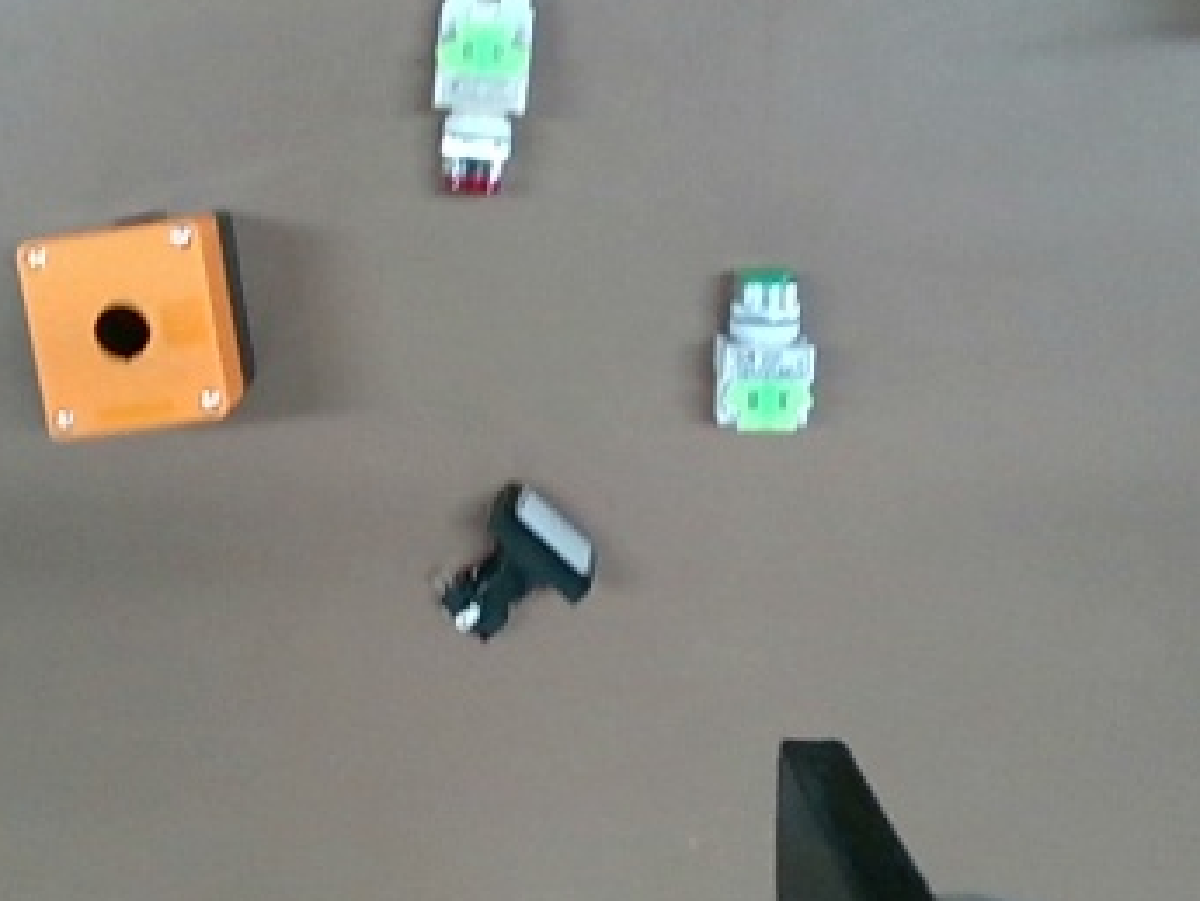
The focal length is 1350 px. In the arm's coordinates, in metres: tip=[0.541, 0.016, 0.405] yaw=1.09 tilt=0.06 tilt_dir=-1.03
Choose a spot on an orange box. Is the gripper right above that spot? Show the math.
Orange box: at (133, 307)
Where the gripper would land: (481, 279)
Offset right in the image ≈ -0.130 m
Offset up in the image ≈ 0.001 m
Image right, in the arm's axes = (cos(yaw), sin(yaw)) = (cos(1.09), sin(1.09)) = (0.462, 0.887)
Image up, in the arm's axes = (-sin(yaw), cos(yaw)) = (-0.887, 0.462)
Move = offset right · image right + offset up · image up = -0.130 · (0.462, 0.887) + 0.001 · (-0.887, 0.462) = (-0.061, -0.115) m
Target = tip + move = (0.541, 0.016) + (-0.061, -0.115) = (0.480, -0.099) m
Length of the move = √((-0.061)² + (-0.115)²) = 0.130 m
Lined up (within 0.02 m)? 0.130 ≥ 0.02, so no
